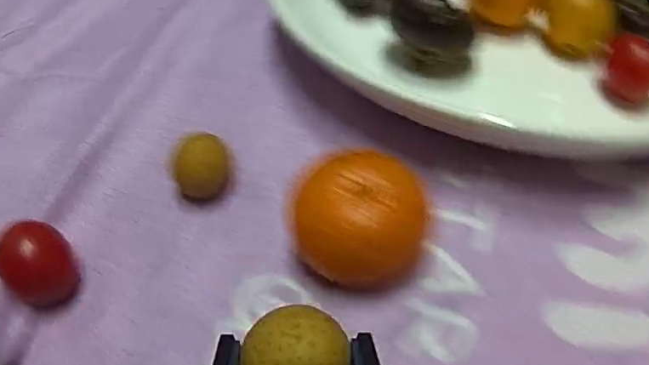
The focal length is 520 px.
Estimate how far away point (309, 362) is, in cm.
10.9
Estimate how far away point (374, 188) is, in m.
0.154
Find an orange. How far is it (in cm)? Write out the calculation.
Position in the image: (360, 210)
Opposite edges: (359, 150), (359, 288)
Size in pixels = 288 - 150 = 138 px
Physical size ~ 4.3 cm
Depth = focal length * physical size / size in pixels = 520 * 4.3 / 138 = 16.2 cm
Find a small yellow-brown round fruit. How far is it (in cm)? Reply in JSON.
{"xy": [294, 352], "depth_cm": 11.0}
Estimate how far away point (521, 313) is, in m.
0.156
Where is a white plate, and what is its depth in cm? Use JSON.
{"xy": [520, 99], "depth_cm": 20.8}
